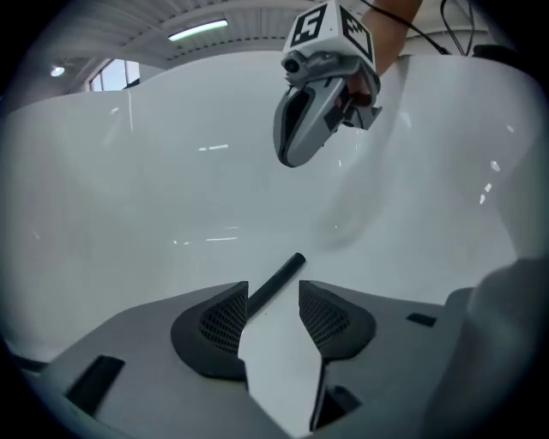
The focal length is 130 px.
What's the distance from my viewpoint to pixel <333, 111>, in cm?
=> Estimated at 11.8 cm.
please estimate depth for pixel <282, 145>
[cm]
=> Its depth is about 14.7 cm.
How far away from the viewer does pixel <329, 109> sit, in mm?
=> 116 mm from the camera.
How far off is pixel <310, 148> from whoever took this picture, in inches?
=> It's roughly 5.5 in from the lens.
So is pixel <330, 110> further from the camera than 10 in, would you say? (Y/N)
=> N
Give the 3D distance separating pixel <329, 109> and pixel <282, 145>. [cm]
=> Roughly 7.2 cm in a straight line.
